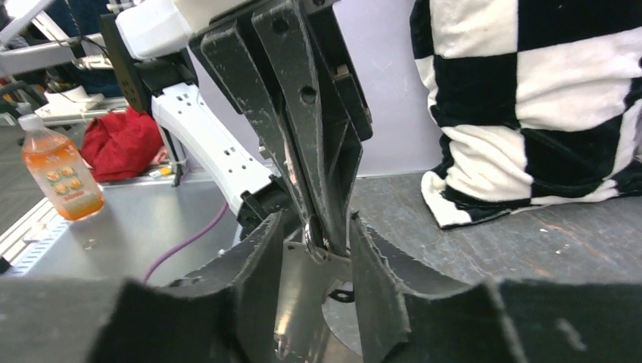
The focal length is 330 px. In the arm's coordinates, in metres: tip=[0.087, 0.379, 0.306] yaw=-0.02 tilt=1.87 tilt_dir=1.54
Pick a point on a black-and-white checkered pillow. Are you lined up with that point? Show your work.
Black-and-white checkered pillow: pixel (529, 63)
Where the gripper would land, going straight down: (319, 254)
Gap right in the picture ≈ 0.281 m
Gap up in the picture ≈ 0.337 m
Picture right, in the arm's axes = (cos(yaw), sin(yaw)) = (cos(-0.02), sin(-0.02)) = (1.000, -0.020)
Picture up, in the arm's axes = (-sin(yaw), cos(yaw)) = (0.020, 1.000)
Move = gap right × picture right + gap up × picture up = 0.281 × (1.000, -0.020) + 0.337 × (0.020, 1.000) = (0.288, 0.331) m
Goal = tip + move = (0.087, 0.379) + (0.288, 0.331) = (0.375, 0.710) m
Length of the move = √(0.288² + 0.331²) = 0.439 m
Lined up (within 0.02 m)? 0.439 ≥ 0.02, so no
